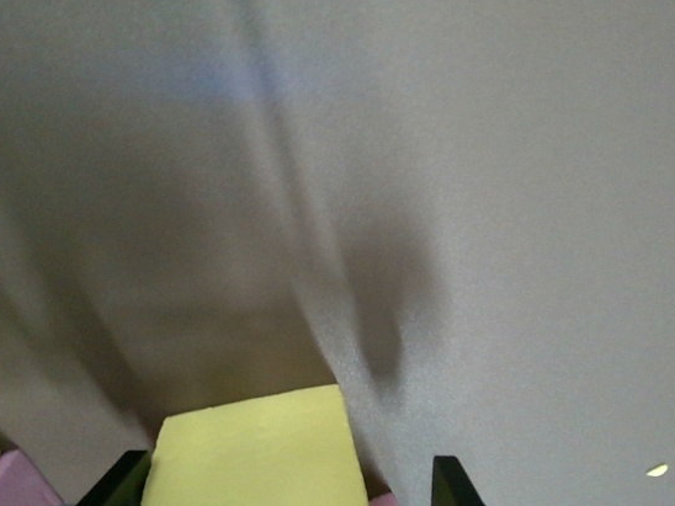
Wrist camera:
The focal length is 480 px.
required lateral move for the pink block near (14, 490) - left
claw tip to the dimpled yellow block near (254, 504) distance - 4.1 cm
